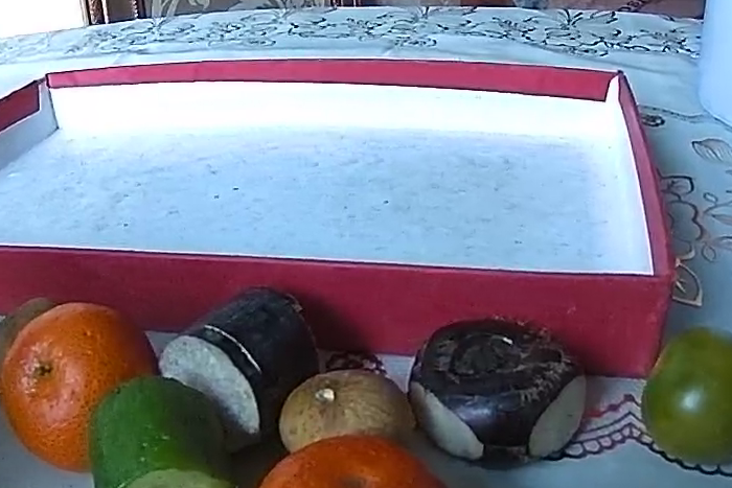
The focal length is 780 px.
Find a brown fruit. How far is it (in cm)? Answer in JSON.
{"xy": [343, 410], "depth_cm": 17.4}
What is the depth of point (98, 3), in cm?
89.5
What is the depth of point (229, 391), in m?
0.182
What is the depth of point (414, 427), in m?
0.182
